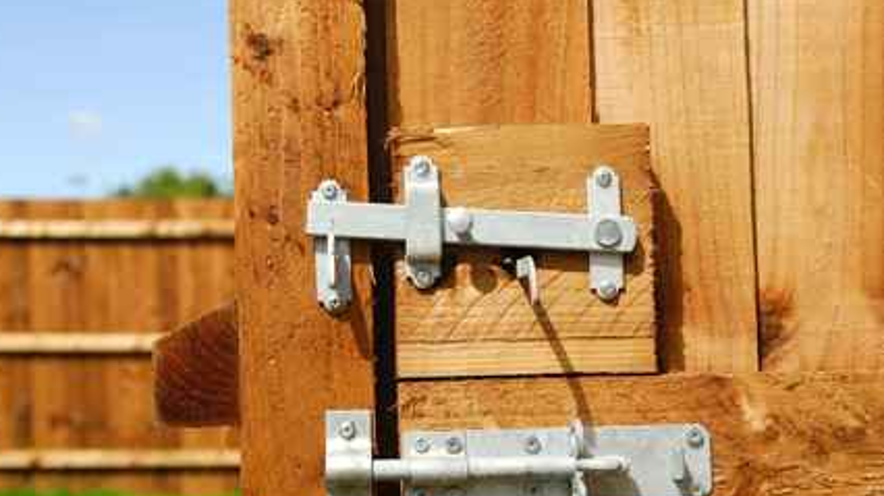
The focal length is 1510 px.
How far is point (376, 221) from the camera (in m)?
0.786
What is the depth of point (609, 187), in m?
0.795
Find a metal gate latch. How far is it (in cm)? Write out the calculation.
Location: (515, 465)
Edge pixels: (328, 470), (710, 461)
Span in the image = √((710 - 328)² + (470 - 461)²) = 382 px
Actual span ≈ 20.0 cm
Depth = focal length · actual span / span in the image = 1510 · 20.0 / 382 = 79.1 cm
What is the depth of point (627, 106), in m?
0.816
